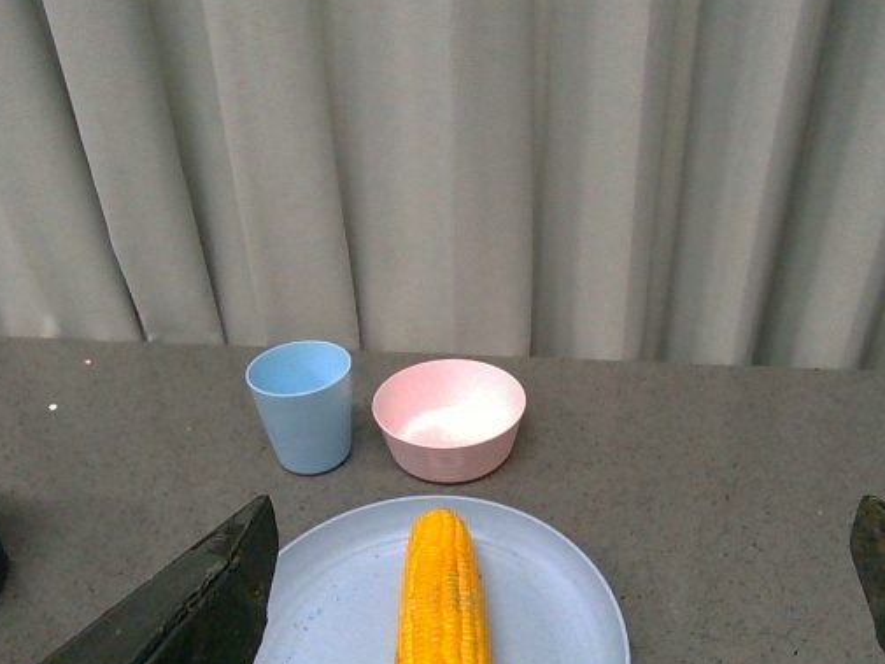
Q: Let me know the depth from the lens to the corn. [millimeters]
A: It's about 342 millimeters away.
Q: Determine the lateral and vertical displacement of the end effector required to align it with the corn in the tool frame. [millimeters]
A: 33 millimeters to the left and 230 millimeters down to line up with the corn.
